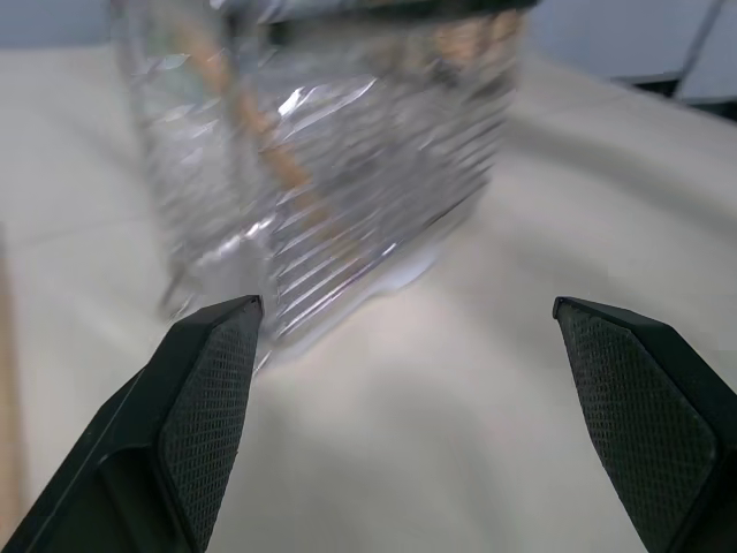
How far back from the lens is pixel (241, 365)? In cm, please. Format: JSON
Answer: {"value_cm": 8.8}
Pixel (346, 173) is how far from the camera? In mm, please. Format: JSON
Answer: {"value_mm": 191}
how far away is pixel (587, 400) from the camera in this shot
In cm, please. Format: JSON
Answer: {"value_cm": 8.9}
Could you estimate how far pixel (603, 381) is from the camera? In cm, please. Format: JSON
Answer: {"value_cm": 8.3}
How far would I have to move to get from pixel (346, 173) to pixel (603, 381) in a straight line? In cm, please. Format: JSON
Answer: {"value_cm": 13.6}
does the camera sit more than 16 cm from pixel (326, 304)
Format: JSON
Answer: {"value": true}
